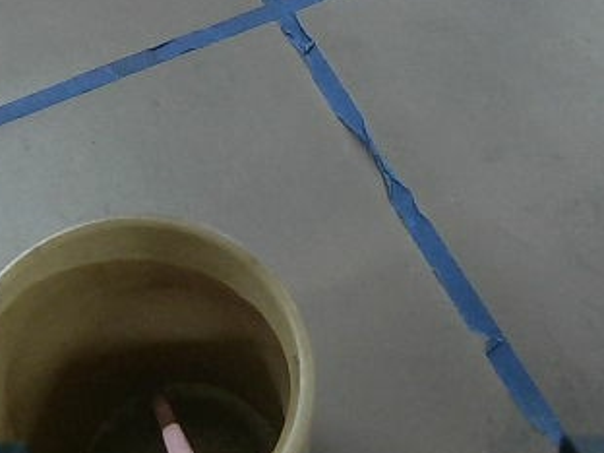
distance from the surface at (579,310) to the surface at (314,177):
114 millimetres.
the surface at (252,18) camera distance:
414 millimetres.
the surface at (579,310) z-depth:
351 millimetres.
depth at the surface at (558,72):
399 millimetres.
